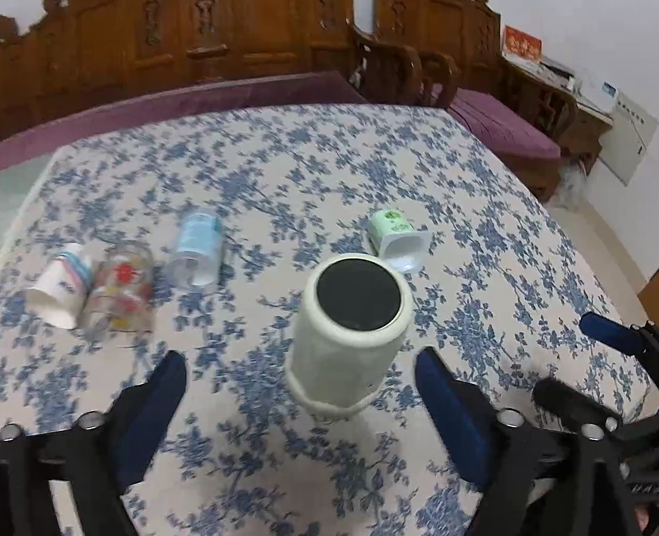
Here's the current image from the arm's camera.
Q1. What's the camera depth reading for pixel 77,279?
Options: 284 mm | 184 mm
A1. 284 mm

Q2. camera to pixel 356,0 distance pls
Options: 241 mm | 504 mm | 1057 mm
A2. 1057 mm

Q3. What distance separates pixel 522,192 from the camera?
Options: 557 mm | 351 mm
A3. 557 mm

Q4. Which of these two is further from the camera: pixel 323,170, pixel 319,347?
Options: pixel 319,347 | pixel 323,170
A4. pixel 323,170

Q5. Need depth of pixel 323,280 from the camera.
Options: 128 mm | 82 mm | 200 mm
A5. 200 mm

